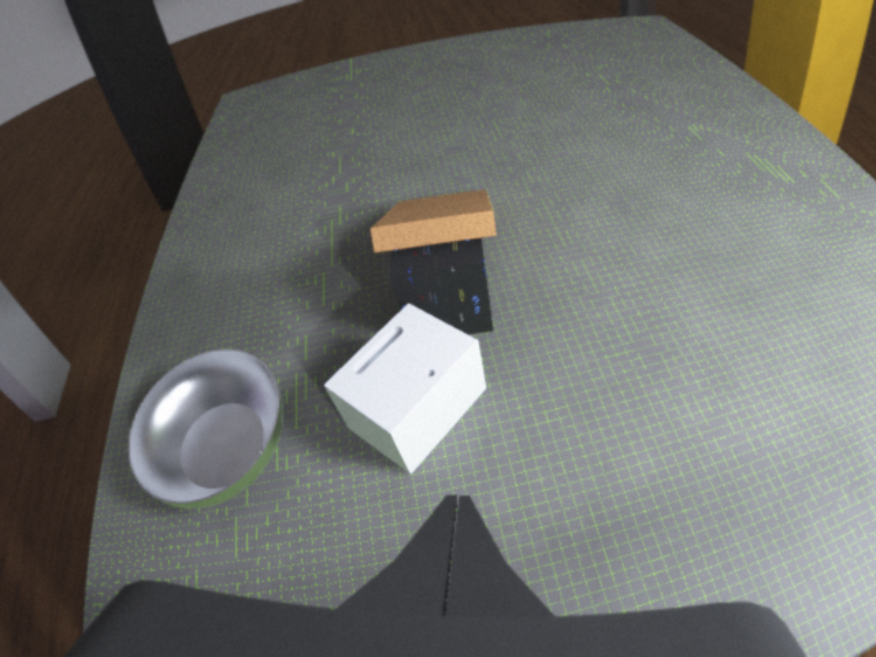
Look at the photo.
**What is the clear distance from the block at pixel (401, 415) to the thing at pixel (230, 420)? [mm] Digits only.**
43

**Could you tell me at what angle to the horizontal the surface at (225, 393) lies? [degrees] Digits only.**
32

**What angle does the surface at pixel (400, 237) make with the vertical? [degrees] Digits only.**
29

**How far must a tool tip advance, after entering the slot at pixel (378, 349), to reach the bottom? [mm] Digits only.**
7

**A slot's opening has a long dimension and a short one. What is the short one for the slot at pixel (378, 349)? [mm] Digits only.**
10

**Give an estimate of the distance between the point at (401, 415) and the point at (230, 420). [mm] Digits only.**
183

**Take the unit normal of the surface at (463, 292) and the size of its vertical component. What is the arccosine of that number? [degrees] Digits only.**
90

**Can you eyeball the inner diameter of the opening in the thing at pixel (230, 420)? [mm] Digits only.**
141

